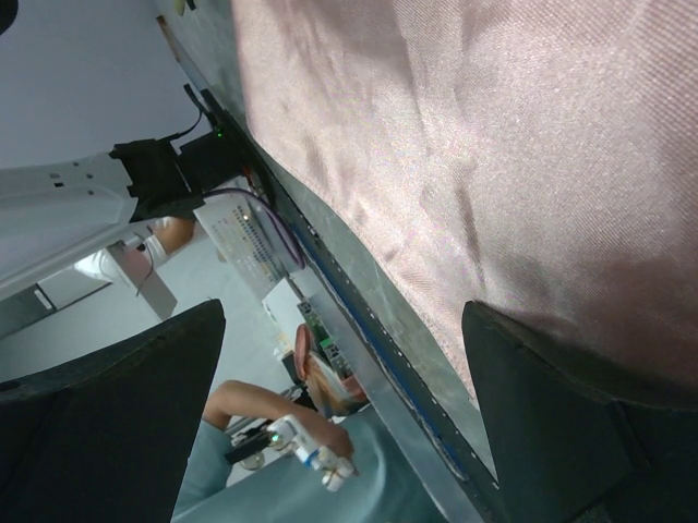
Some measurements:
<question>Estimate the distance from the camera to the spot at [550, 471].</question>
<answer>8.3 cm</answer>
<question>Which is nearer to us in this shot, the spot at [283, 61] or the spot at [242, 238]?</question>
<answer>the spot at [283, 61]</answer>
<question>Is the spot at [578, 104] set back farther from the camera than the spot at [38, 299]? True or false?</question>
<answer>false</answer>
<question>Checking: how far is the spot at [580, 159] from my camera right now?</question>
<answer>7.5 cm</answer>
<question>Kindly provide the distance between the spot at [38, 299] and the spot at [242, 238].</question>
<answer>297.4 cm</answer>
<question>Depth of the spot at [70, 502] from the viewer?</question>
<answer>7.4 cm</answer>
